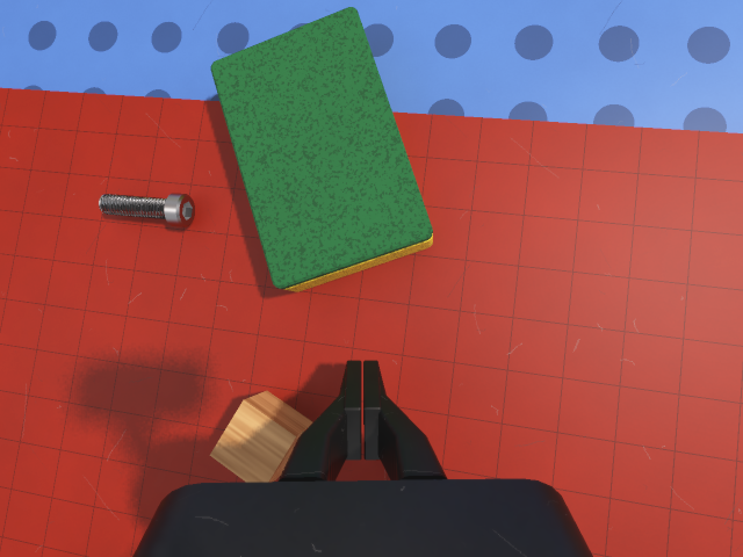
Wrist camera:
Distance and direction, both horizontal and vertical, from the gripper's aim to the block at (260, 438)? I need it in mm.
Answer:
40 millimetres left, then 22 millimetres down
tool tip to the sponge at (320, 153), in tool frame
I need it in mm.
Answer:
16 millimetres left, then 82 millimetres up, then 42 millimetres forward
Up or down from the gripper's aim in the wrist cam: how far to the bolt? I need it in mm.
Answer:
56 millimetres up
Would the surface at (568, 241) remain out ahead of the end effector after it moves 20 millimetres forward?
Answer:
yes
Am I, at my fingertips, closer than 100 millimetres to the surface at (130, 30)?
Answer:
no
